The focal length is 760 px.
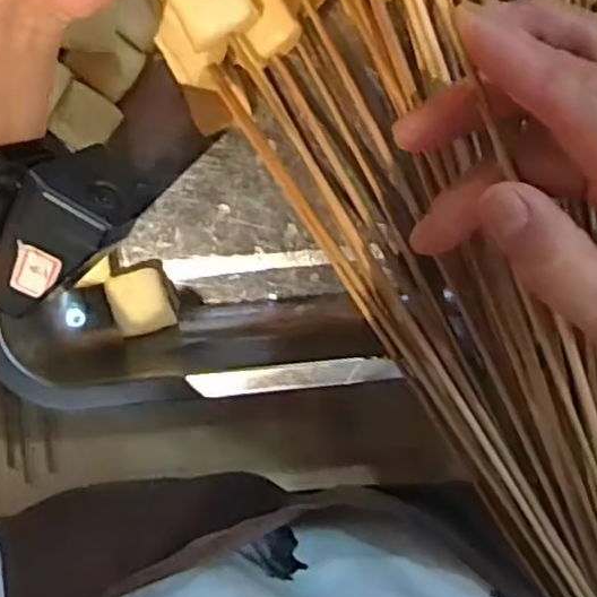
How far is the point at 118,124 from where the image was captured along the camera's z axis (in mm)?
342

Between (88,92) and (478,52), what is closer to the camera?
(478,52)

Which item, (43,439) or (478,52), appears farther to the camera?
(43,439)

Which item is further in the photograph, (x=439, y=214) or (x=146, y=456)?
(x=146, y=456)

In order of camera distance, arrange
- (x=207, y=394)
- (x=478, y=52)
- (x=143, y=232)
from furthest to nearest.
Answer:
1. (x=143, y=232)
2. (x=207, y=394)
3. (x=478, y=52)

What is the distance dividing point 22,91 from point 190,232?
0.128m

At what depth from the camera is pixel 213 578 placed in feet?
0.882

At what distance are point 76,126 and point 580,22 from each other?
210 millimetres

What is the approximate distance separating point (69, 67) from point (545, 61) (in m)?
0.211

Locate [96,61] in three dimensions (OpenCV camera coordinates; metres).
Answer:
(-0.087, -0.102, 0.332)

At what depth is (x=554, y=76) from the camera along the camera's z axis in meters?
0.202

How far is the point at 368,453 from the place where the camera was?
0.392 metres

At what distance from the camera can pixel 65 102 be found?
0.332 meters

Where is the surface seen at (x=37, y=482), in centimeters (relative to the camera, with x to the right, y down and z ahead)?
(-12.8, 9.0, 37.3)

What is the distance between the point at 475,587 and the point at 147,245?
206 mm

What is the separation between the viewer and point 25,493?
0.374m

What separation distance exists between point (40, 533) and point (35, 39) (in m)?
0.180

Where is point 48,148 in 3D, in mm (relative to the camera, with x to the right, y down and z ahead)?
(-87, -52, 266)

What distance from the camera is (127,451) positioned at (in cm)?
37.4

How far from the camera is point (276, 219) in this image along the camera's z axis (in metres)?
0.355

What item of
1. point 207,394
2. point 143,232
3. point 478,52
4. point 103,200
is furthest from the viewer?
point 143,232

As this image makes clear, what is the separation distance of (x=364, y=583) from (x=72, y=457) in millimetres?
164

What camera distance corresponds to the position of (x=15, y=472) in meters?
0.372
